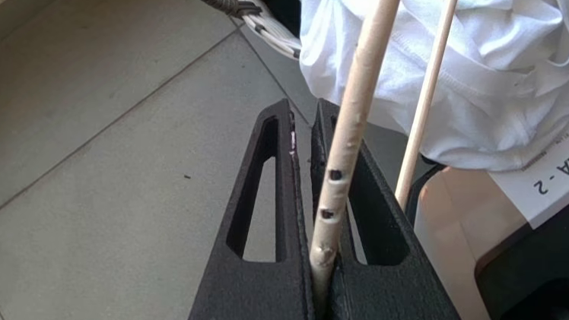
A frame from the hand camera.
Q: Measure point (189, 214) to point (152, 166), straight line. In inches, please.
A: 4.1in
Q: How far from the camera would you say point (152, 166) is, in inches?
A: 33.0in
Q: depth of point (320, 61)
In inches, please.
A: 17.8in
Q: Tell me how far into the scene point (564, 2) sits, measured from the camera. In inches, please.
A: 16.1in
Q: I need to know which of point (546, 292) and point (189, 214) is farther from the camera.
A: point (189, 214)
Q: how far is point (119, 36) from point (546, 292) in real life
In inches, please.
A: 28.5in
